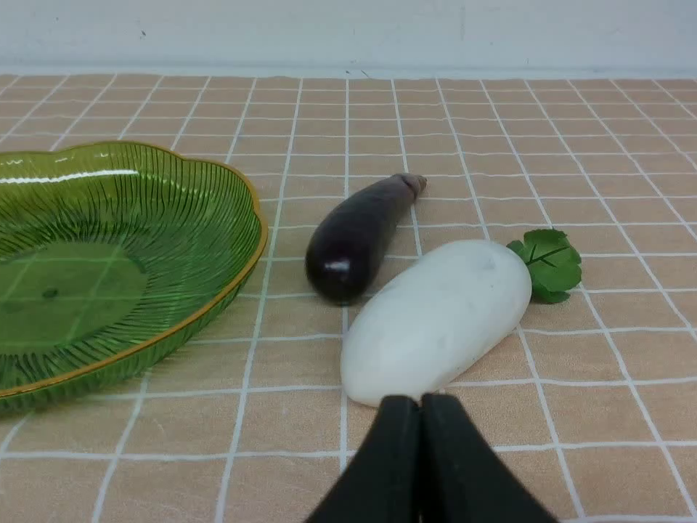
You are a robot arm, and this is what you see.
Tell me the distance from the camera to point (x=658, y=334). Tell me briefly.
=> It's roughly 34.9 cm from the lens.
how about point (x=551, y=65), is it farther than 200 cm from the camera
(Y/N)
=> N
Along the viewing direction, how far away is point (x=365, y=485)? Tell me briefly.
=> Looks like 8.4 cm.
What depth does the camera see point (x=634, y=476) at? Tell me briefly.
=> Point (x=634, y=476) sits about 27.2 cm away.
what depth is point (x=587, y=492) at
Tell me briefly.
=> Its depth is about 26.5 cm.
